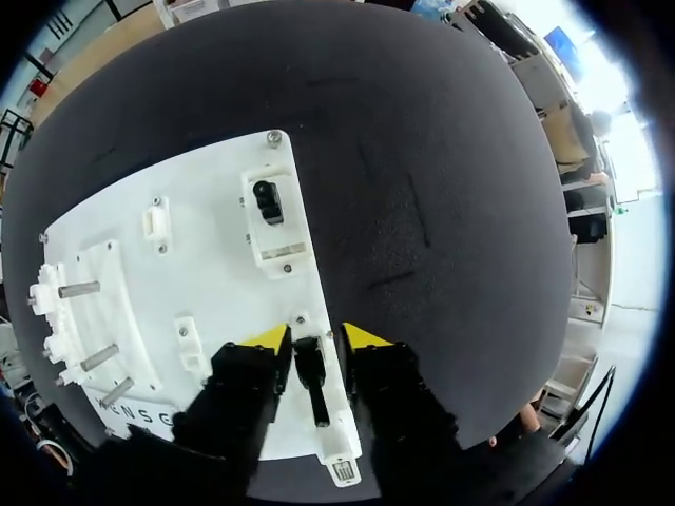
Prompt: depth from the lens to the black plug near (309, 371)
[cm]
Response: roughly 10.4 cm

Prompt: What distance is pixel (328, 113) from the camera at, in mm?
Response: roughly 145 mm

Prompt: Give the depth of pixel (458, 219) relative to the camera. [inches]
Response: roughly 6.3 in

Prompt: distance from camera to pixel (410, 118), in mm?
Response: roughly 156 mm

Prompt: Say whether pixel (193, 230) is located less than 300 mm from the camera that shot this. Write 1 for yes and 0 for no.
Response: 1

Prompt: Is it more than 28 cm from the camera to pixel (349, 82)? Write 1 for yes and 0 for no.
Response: 0

